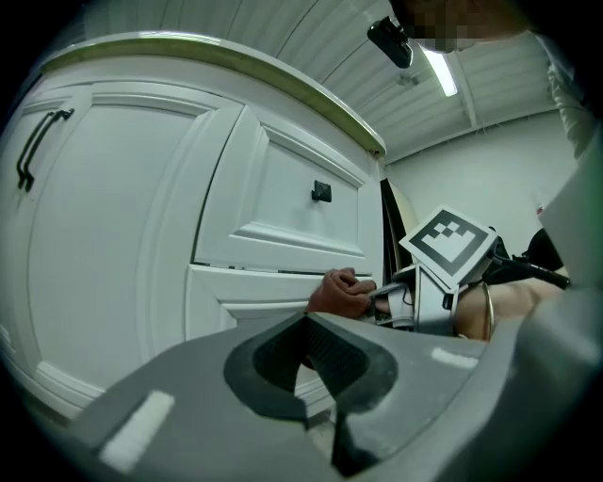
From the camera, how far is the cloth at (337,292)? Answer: 13.6 centimetres
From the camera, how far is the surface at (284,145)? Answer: 18.6 centimetres
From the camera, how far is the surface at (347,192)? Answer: 25.5 centimetres
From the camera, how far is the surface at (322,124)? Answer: 24.0 centimetres
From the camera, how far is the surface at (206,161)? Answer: 12.6 centimetres
